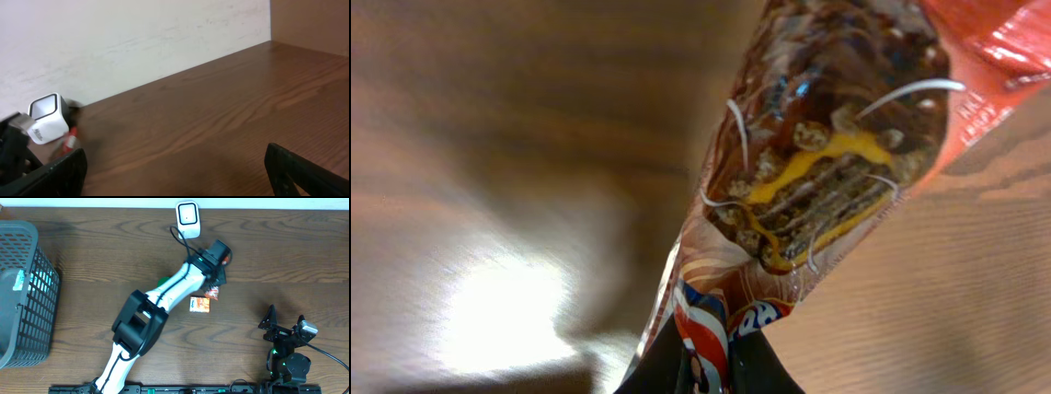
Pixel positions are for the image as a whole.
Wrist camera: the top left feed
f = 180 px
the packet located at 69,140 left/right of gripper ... left
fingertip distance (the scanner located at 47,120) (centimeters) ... 45.0
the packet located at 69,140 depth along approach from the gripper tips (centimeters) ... 27.3
